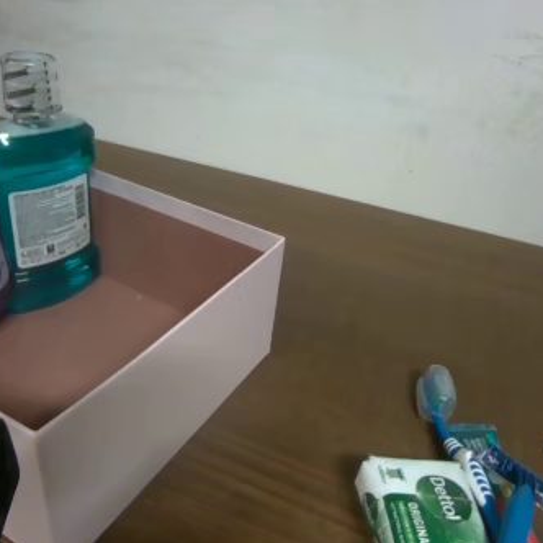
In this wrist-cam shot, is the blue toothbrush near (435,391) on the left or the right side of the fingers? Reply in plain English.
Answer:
For the blue toothbrush near (435,391), it's right.
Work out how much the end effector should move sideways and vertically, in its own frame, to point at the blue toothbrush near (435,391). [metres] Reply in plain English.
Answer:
The gripper should go 0.102 m right and 0.144 m down.
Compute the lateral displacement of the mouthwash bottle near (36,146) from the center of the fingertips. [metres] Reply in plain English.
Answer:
For the mouthwash bottle near (36,146): 0.145 m left.
